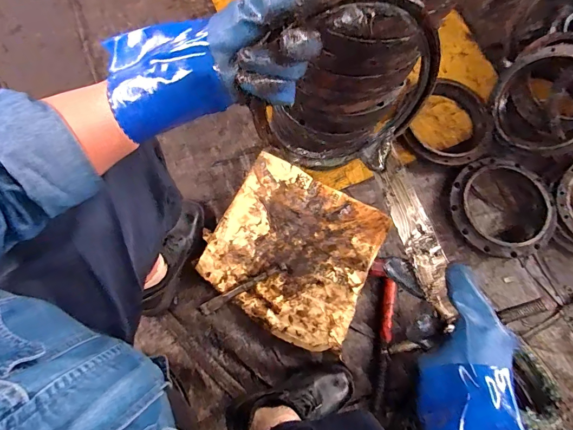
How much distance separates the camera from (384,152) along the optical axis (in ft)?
1.316

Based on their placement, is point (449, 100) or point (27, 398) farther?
point (449, 100)

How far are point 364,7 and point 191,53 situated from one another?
149 mm

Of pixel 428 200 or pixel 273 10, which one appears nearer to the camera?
pixel 273 10

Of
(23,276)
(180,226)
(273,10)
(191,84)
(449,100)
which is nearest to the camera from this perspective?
(273,10)

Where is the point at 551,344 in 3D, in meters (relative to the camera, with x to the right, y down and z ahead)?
(0.578, 0.283, 0.744)

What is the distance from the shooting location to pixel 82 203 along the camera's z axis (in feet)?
1.140

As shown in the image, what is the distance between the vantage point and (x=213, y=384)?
0.717 m

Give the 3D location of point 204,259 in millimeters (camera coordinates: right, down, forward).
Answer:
(-179, 98, 749)

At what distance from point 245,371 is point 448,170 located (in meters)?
0.678

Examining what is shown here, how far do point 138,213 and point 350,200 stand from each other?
1.680 ft

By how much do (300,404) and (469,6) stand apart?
1077 millimetres

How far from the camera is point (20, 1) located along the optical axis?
976 mm

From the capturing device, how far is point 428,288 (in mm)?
346

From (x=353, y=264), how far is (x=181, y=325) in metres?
0.401

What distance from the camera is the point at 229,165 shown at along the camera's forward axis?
85.4 cm

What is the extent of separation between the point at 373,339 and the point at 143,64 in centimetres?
67.9

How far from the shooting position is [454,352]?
29.3cm

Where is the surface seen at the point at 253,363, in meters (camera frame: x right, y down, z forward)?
(-0.071, 0.318, 0.731)

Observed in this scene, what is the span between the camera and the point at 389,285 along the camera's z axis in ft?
2.524

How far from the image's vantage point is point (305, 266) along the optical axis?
0.772 meters

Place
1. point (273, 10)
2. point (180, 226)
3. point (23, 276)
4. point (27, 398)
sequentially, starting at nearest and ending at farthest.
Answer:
point (27, 398), point (273, 10), point (23, 276), point (180, 226)

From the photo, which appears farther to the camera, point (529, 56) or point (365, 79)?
point (529, 56)
